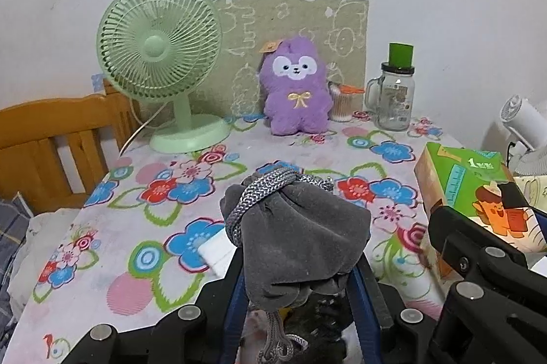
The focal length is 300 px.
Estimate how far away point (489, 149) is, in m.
0.864
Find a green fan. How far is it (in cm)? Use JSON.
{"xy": [160, 33], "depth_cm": 38.7}
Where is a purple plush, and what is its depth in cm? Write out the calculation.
Pixel: (293, 75)
Edge pixels: (266, 90), (326, 82)
Size in pixels = √((326 - 266)² + (90 - 82)²) = 61 px
Real size ≈ 12.5 cm
Distance = focal length × real size / size in pixels = 300 × 12.5 / 61 = 61.5 cm
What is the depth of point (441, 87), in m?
0.736
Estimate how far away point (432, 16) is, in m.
0.632
